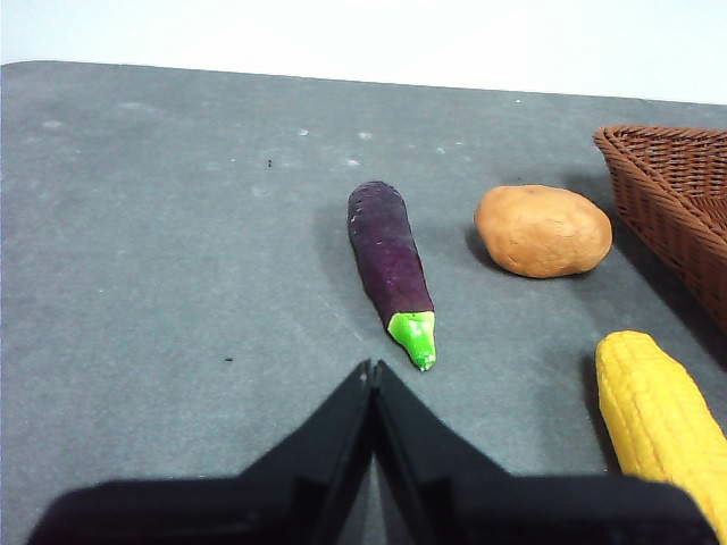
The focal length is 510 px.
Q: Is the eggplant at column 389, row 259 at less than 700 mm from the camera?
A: Yep
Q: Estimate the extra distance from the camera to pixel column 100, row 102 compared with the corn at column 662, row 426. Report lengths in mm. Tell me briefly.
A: Just about 336 mm.
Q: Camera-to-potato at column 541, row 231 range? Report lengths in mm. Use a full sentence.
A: The camera is 332 mm from the potato at column 541, row 231.
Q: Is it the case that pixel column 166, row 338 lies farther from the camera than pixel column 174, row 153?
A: Nope
